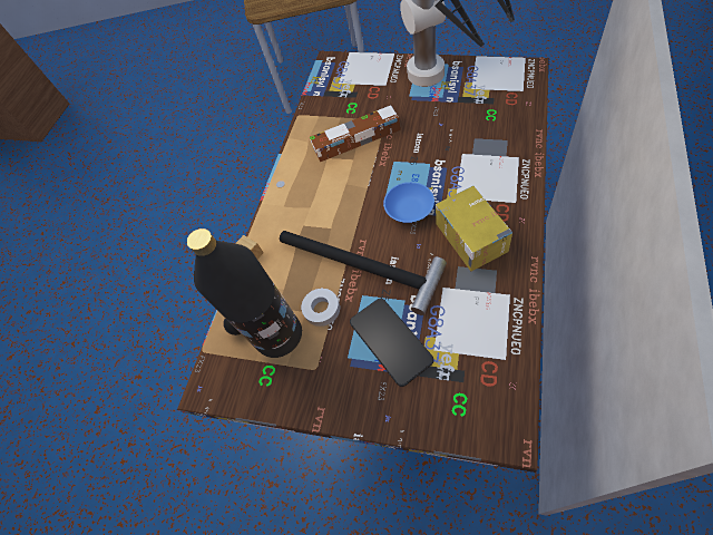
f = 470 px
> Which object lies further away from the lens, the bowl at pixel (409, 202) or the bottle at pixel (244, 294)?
bowl
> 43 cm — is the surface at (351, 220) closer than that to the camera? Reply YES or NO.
NO
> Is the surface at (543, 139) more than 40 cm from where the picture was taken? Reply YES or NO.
YES
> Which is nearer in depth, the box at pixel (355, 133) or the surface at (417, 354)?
surface at (417, 354)
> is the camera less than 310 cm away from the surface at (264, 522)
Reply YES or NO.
YES
